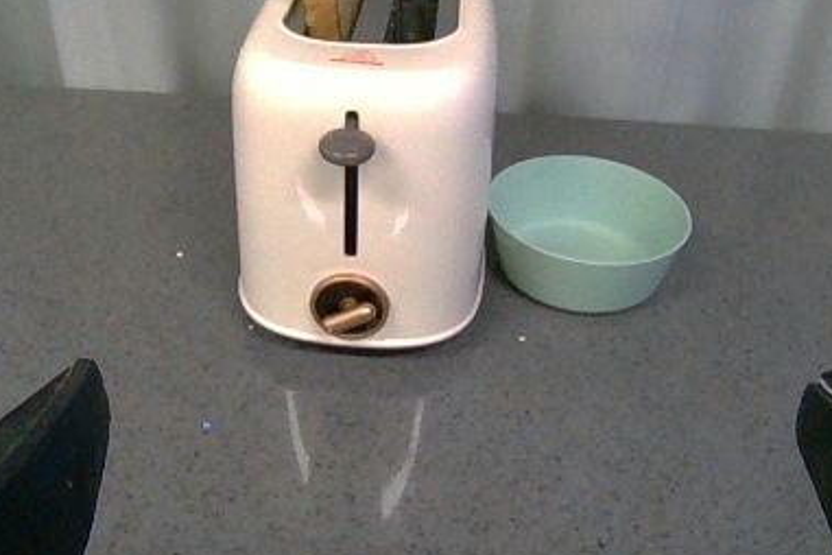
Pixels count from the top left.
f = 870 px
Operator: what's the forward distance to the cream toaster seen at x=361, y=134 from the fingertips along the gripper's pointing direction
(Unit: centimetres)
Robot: Around 26.1 centimetres.
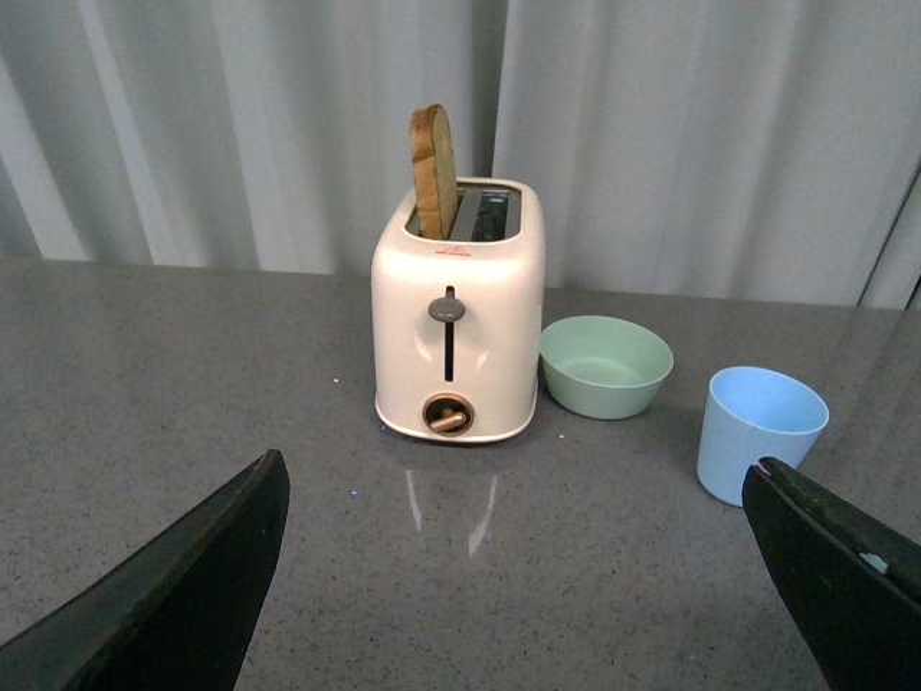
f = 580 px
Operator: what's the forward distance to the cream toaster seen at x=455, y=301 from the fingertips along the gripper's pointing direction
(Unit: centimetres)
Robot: Around 26.1 centimetres.
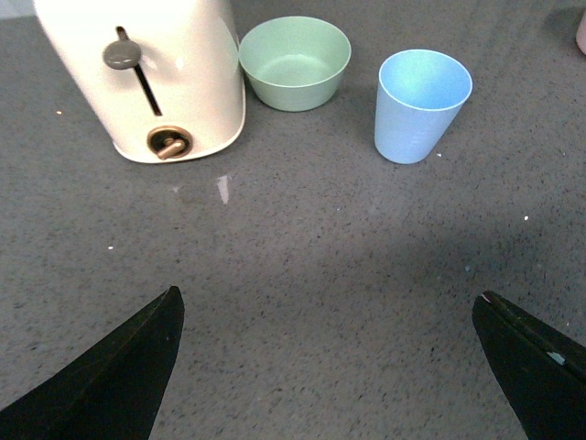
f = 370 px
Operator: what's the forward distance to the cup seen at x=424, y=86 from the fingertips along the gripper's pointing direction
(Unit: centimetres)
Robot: Around 29.0 centimetres.
